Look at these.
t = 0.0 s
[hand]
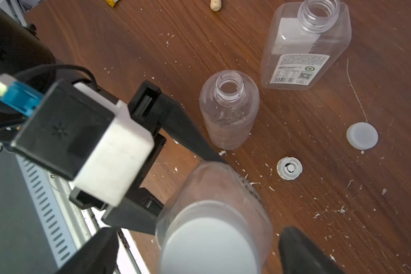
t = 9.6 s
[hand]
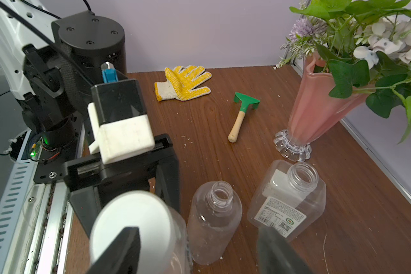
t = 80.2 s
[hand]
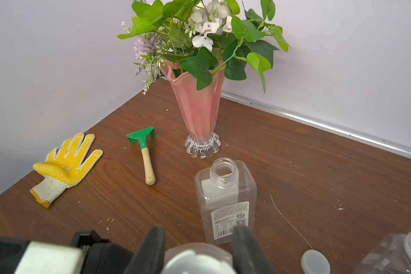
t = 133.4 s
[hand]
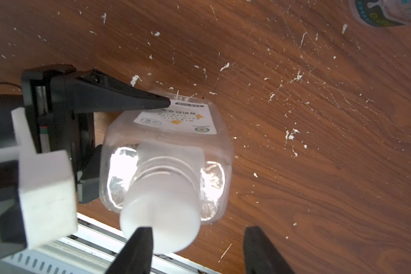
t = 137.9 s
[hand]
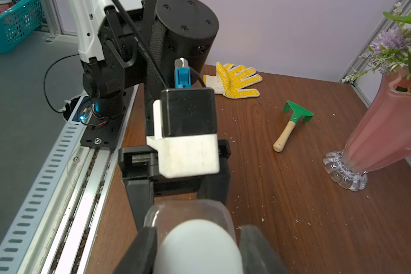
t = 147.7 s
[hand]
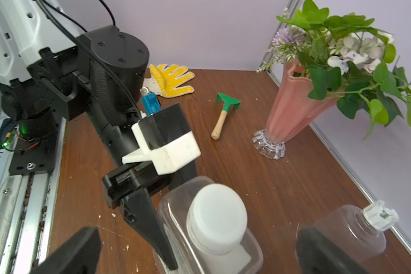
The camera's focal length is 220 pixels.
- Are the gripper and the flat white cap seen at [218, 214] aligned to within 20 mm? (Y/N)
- N
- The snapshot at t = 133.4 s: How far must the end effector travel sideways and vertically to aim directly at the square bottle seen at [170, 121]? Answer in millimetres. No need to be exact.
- The move is 15 mm to the left and 10 mm up.
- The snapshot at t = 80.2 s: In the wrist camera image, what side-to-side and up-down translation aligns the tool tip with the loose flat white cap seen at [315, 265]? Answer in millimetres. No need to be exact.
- Shift it 196 mm to the right and 262 mm down.
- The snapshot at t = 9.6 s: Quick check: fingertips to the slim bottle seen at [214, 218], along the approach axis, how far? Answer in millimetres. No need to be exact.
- Approximately 133 mm.
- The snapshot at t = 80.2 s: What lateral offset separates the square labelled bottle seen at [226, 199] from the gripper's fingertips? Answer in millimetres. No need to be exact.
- 53 mm to the right to line up with the square labelled bottle seen at [226, 199].
